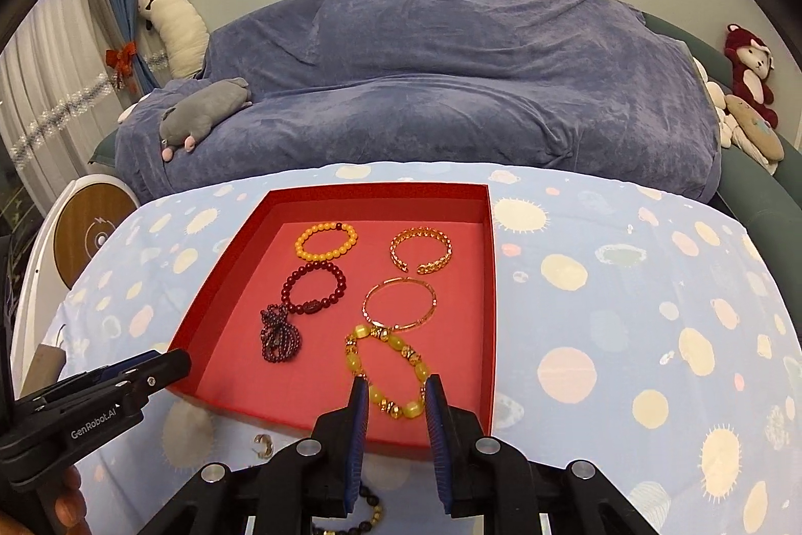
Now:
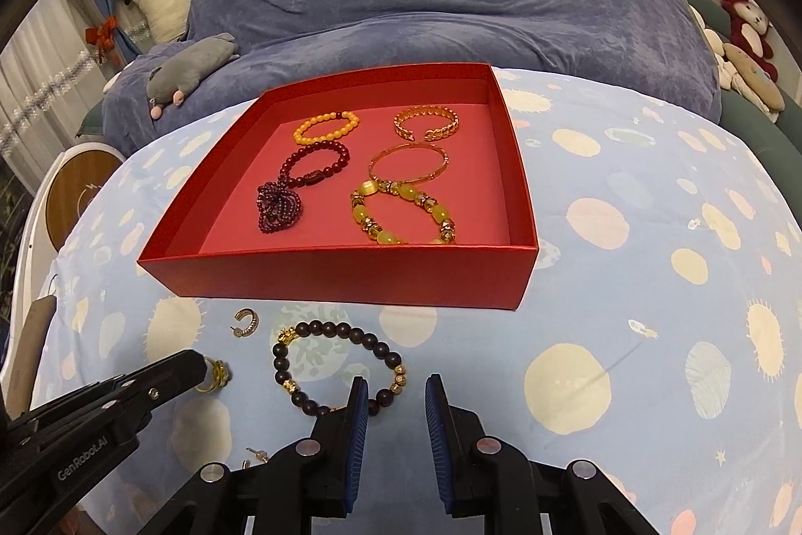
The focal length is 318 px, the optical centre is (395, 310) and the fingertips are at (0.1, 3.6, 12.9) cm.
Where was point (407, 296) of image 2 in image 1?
[386, 455]
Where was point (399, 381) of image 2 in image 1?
[376, 517]
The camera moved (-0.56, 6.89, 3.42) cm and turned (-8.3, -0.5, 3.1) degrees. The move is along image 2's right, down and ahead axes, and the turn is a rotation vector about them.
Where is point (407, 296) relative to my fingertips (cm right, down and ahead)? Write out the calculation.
In image 1: (386, 455)
Lens distortion: too large to triangulate
Depth ≈ 15.9 cm
Right of the camera = (x - centre x) × depth / focal length = (407 - 395) × 15.9 / 318 = 0.6 cm
Down from the camera = (y - centre y) × depth / focal length = (296 - 310) × 15.9 / 318 = -0.7 cm
Offset = (right, down, depth) - fingertips = (0.6, -0.7, 15.9) - (0.1, 3.6, 12.9) = (0.5, -4.3, 3.0) cm
Would closing now pinch that exact spot? no
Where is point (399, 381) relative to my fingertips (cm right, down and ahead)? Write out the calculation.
In image 1: (376, 517)
Lens distortion: too large to triangulate
Depth ≈ 14.6 cm
Right of the camera = (x - centre x) × depth / focal length = (399 - 395) × 14.6 / 318 = 0.2 cm
Down from the camera = (y - centre y) × depth / focal length = (381 - 310) × 14.6 / 318 = 3.3 cm
Offset = (right, down, depth) - fingertips = (0.2, 3.3, 14.6) - (0.1, 3.6, 12.9) = (0.1, -0.3, 1.7) cm
Would closing now pinch that exact spot? no
